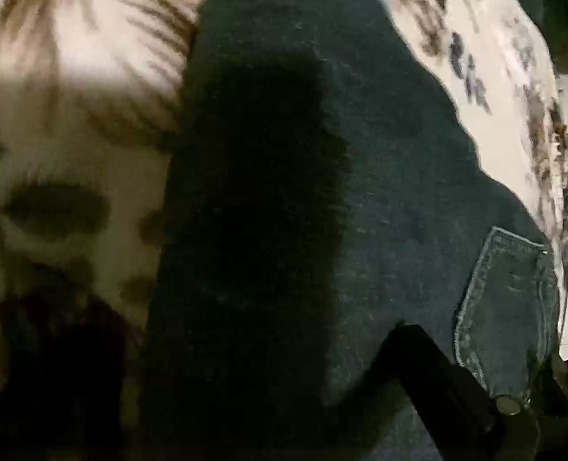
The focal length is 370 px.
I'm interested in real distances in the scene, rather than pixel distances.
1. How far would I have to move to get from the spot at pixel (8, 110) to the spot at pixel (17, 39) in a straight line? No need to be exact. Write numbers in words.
Two centimetres
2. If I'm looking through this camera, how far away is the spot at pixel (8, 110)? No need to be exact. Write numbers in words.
Seven centimetres
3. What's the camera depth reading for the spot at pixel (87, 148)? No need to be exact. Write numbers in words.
Nine centimetres
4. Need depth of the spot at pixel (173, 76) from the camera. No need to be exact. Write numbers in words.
Ten centimetres
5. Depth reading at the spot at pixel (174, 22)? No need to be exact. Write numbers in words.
Ten centimetres
